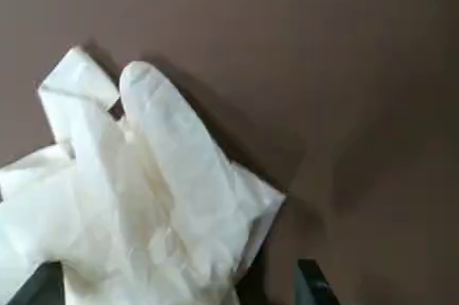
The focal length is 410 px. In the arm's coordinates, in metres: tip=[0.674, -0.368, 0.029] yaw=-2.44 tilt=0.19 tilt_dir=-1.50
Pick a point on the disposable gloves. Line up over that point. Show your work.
Disposable gloves: pixel (151, 218)
Spot straight below the gripper: (182, 266)
Error right in the image ≈ -0.012 m
Error up in the image ≈ 0.018 m
Image right, in the arm's axes = (cos(yaw), sin(yaw)) = (cos(-2.44), sin(-2.44)) = (-0.764, -0.645)
Image up, in the arm's axes = (-sin(yaw), cos(yaw)) = (0.645, -0.764)
Move = error right * image right + error up * image up = -0.012 * (-0.764, -0.645) + 0.018 * (0.645, -0.764) = (0.021, -0.006) m
New position = tip + move = (0.674, -0.368) + (0.021, -0.006) = (0.695, -0.374) m
Distance to move = sqrt(0.021^2 + (-0.006)^2) = 0.022 m
Lined up before moving (within 0.02 m)? 0.022 >= 0.02, so no
